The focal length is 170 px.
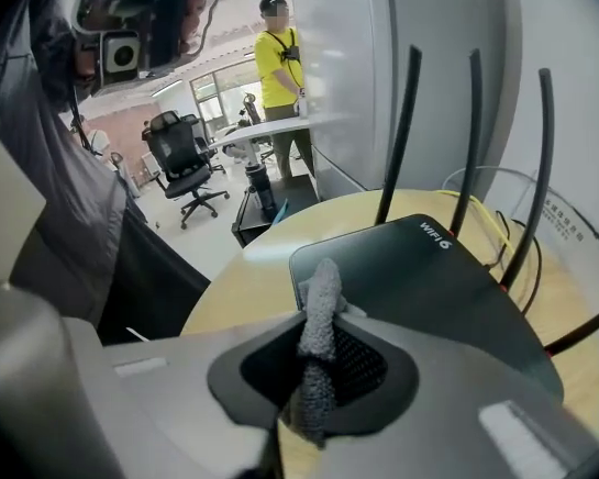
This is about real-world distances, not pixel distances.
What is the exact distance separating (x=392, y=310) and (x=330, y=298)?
5.1 centimetres

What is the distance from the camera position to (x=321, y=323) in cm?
9.3

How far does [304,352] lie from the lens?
0.084 m

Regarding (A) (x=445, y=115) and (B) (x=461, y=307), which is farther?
(A) (x=445, y=115)

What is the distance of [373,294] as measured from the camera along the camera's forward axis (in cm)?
11.8

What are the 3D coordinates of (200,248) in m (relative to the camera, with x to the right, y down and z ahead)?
(-0.905, 0.090, 1.419)

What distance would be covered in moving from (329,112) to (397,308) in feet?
1.752

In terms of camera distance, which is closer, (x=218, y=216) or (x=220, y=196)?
(x=218, y=216)

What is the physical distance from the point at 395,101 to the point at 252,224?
622 mm

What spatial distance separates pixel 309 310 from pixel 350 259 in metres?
0.065

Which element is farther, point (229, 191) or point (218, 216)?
point (229, 191)

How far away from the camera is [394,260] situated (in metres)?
0.133

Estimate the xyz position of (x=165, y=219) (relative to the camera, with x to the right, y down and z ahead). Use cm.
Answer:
(-184.3, -25.8, 196.0)

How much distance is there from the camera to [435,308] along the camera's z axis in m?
0.097

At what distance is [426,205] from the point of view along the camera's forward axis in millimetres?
238

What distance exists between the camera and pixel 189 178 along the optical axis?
1.589m

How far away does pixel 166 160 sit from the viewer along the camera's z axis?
1.530 metres

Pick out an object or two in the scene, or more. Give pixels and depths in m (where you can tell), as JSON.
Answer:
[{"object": "cloth", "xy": [322, 283], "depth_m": 0.108}, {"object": "office chair", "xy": [187, 160], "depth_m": 1.643}, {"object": "yellow shirt", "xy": [281, 59]}]
